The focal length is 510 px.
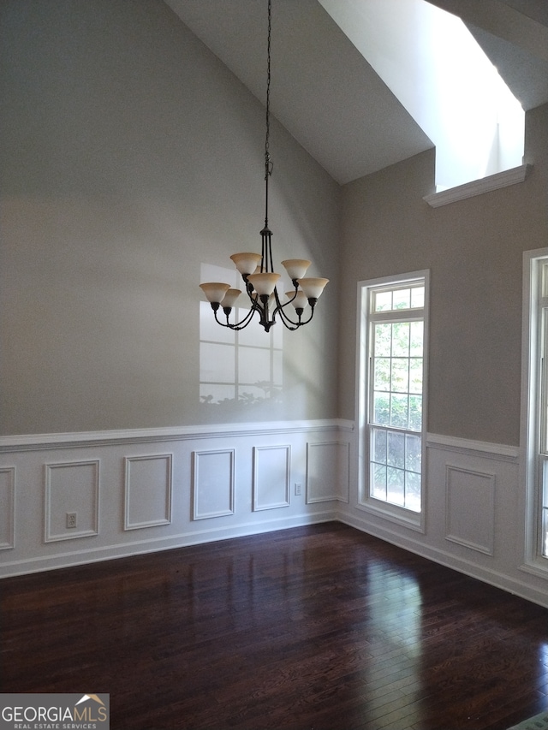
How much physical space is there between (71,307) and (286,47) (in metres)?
2.51

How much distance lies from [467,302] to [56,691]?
3.37 meters

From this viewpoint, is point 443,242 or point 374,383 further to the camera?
point 374,383

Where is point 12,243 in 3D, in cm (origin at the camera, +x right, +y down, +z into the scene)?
(-178, -83, 346)

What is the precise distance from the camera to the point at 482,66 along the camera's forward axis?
12.9 ft

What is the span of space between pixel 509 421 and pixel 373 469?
4.98 ft

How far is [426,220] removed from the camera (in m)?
4.02

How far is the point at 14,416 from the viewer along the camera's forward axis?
3482 mm

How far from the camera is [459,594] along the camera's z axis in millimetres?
3346

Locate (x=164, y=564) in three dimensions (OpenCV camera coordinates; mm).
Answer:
(-806, 1473, 3744)

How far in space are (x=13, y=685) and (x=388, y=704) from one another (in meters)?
1.70

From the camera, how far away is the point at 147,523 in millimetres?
3953

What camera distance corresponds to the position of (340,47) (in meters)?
3.60

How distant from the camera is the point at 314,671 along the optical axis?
8.11 ft

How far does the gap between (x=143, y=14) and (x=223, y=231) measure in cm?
171

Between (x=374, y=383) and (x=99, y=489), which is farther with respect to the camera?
(x=374, y=383)

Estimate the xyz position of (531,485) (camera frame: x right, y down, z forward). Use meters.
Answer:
(1.67, 0.78, 3.28)

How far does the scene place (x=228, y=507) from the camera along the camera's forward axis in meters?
4.29

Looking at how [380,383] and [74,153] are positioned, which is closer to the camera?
[74,153]

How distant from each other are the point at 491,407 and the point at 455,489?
0.70 m

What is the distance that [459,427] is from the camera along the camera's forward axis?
12.3 ft
